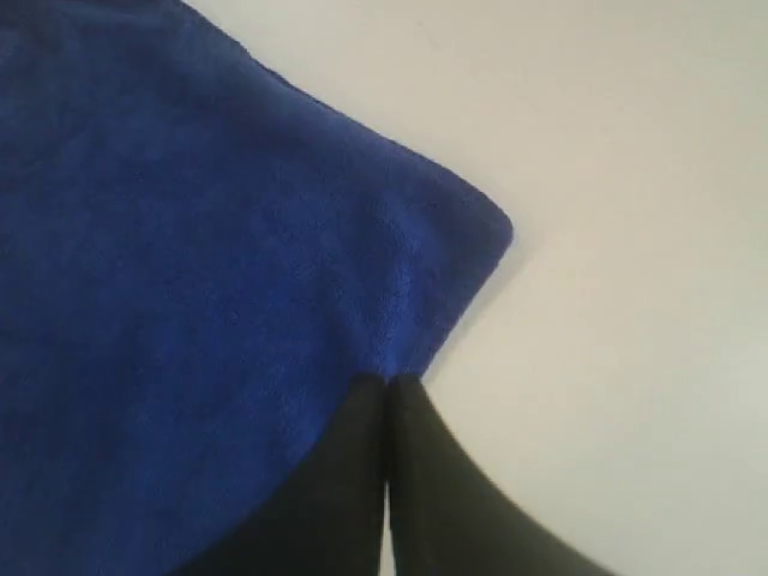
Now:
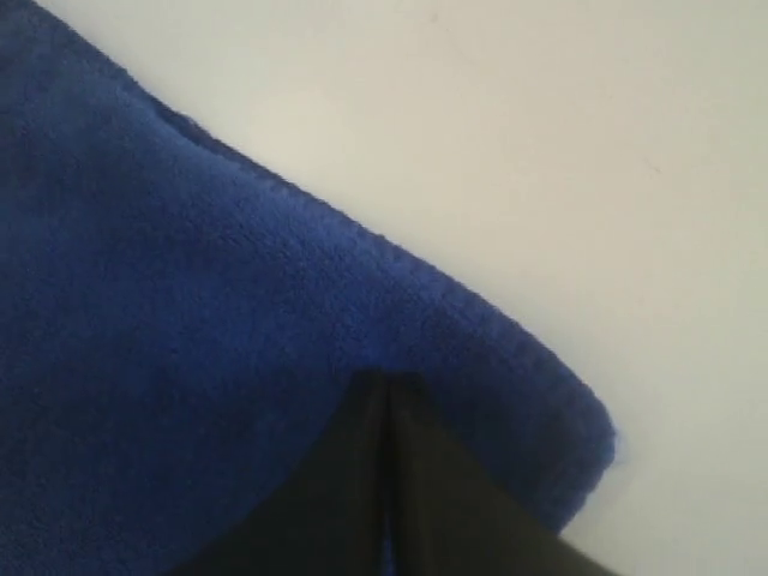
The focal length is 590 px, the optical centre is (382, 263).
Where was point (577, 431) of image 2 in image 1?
[495, 241]
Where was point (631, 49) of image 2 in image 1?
[524, 59]
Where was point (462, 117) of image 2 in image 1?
[436, 89]
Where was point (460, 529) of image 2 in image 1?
on the gripper
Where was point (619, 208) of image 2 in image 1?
[517, 139]
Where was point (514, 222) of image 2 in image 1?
[464, 145]
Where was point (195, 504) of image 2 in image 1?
[296, 283]
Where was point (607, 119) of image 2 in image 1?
[512, 94]
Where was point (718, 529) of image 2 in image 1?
[560, 292]
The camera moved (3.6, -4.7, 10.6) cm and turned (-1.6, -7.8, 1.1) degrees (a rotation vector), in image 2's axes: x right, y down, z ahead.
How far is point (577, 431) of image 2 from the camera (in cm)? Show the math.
Same point in image 1: (495, 241)
Lens distortion: small
With the camera's turn undone = (495, 241) rotated by (1.6, 7.8, -1.1) degrees = (581, 220)
Disparity in y = 220 - 431 = -211 px
Pixels from centre = 220 - 263 = -43 px
Depth = (focal length * move down - pixels from centre * move ahead) / disparity = (590 * (-4.7) - (-43) * 10.6) / (-211) = (-2773 - (-455.8)) / (-211) = -2317.2 / (-211) = 11.0 cm
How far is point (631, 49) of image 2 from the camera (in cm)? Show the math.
Same point in image 1: (524, 59)
Lens distortion: small
With the camera's turn undone = (524, 59) rotated by (1.6, 7.8, -1.1) degrees = (610, 27)
Disparity in y = 27 - 49 = -22 px
Pixels from centre = 27 - 263 = -236 px
Depth = (focal length * move down - pixels from centre * move ahead) / disparity = (590 * (-4.7) - (-236) * 10.6) / (-22) = (-2773 - (-2501.6)) / (-22) = -271.4 / (-22) = 12.3 cm
